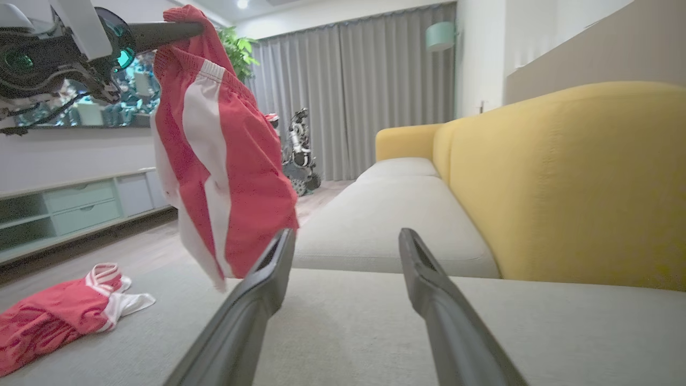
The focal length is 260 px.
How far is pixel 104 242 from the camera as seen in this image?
6.493 ft

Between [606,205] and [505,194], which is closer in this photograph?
[606,205]

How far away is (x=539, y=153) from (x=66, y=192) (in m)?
2.436

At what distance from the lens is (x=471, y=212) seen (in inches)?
35.60

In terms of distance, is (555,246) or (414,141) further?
(414,141)

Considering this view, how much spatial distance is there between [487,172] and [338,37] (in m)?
3.555

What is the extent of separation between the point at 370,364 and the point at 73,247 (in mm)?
2614

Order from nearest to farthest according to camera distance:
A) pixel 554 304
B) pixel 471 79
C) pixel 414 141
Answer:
pixel 554 304, pixel 471 79, pixel 414 141

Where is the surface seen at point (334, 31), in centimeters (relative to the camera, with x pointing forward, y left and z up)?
(345.4, 12.6, 242.3)

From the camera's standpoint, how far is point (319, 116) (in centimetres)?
379.6

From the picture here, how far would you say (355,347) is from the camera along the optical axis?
292mm

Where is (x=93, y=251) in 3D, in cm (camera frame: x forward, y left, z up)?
(181.0, 177.2, -26.1)

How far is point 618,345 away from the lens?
263mm

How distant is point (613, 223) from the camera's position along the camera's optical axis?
44.0 centimetres

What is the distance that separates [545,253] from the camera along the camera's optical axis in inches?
19.49

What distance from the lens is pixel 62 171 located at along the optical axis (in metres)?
1.857

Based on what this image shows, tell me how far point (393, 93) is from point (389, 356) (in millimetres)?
3707

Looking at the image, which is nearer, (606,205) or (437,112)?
(606,205)

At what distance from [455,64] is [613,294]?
141.21 inches

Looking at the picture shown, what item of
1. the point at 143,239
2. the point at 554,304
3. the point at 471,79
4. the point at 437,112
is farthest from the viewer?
the point at 437,112

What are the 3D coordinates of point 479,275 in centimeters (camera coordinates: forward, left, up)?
(58.1, -30.0, -13.6)

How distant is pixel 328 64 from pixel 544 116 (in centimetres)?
366.6

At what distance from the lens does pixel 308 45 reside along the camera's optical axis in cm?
357.7
